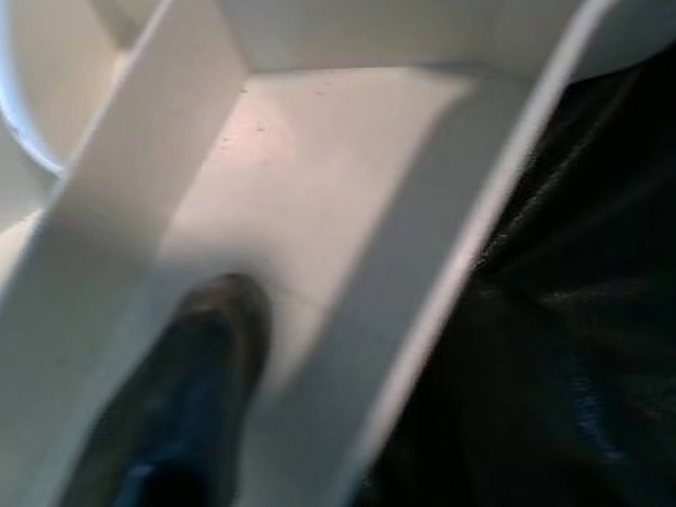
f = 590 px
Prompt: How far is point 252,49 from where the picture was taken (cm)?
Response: Somewhere near 12.1 centimetres.

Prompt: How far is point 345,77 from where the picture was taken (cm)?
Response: Somewhere near 11.9 centimetres.

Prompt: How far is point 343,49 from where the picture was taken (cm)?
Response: Somewhere near 11.6 centimetres.

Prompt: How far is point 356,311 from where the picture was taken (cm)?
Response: Somewhere near 10.1 centimetres.

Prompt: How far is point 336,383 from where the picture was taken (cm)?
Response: Somewhere near 10.0 centimetres.

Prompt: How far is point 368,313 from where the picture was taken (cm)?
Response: Somewhere near 10.0 centimetres.

